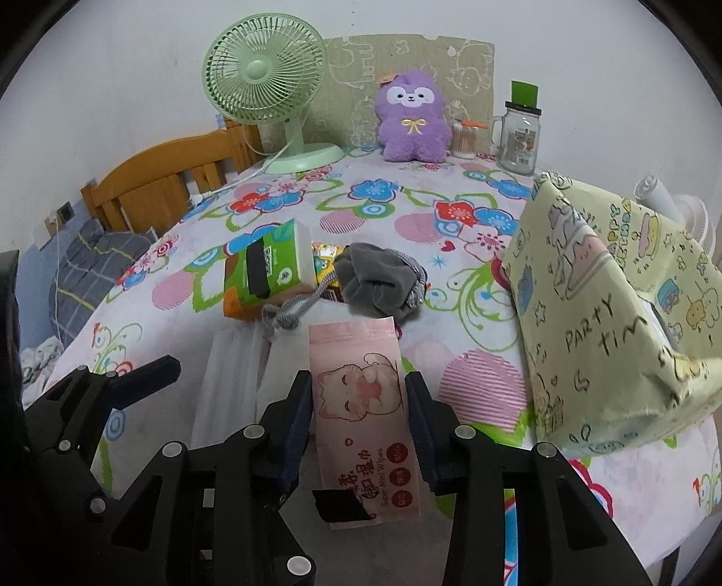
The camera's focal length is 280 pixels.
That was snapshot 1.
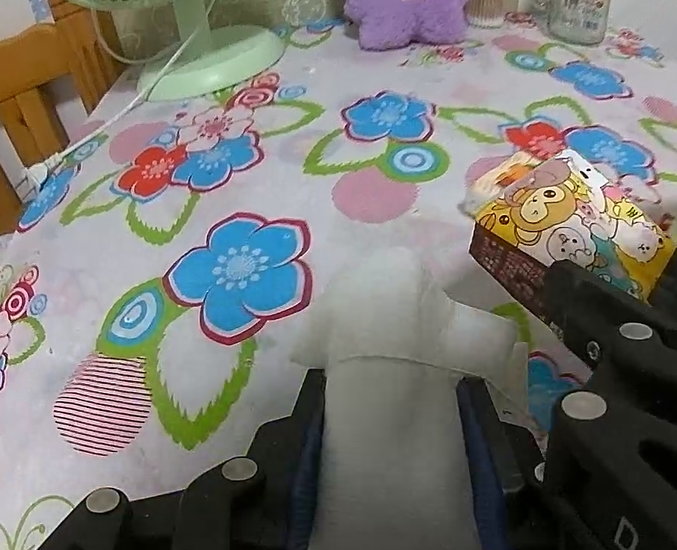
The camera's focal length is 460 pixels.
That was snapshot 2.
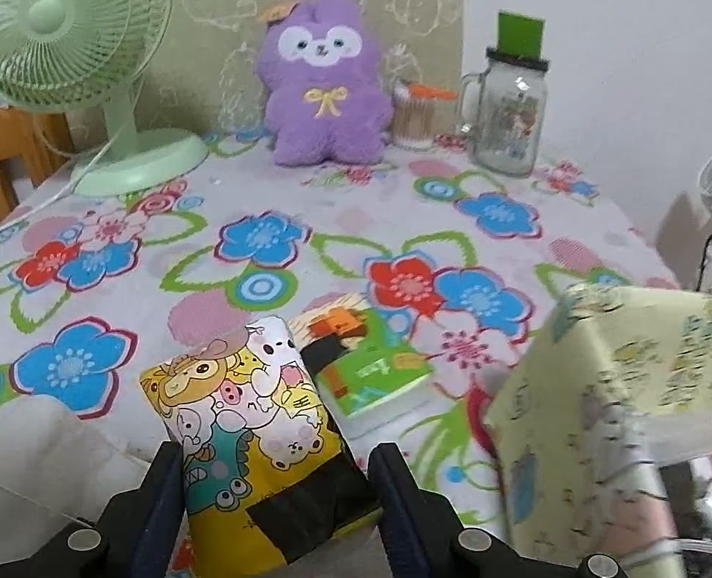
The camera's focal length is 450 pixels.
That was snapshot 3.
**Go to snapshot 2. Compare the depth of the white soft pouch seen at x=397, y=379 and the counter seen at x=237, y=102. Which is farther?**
The counter

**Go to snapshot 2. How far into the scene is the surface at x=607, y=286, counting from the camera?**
~3.8 in

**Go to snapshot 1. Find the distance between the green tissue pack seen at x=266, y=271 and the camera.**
~7.0 in

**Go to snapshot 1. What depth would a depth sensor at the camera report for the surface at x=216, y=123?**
~21.5 in

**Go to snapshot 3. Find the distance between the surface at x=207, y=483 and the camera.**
~4.0 in

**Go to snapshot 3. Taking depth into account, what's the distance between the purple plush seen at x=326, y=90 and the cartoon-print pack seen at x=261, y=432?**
~16.2 in

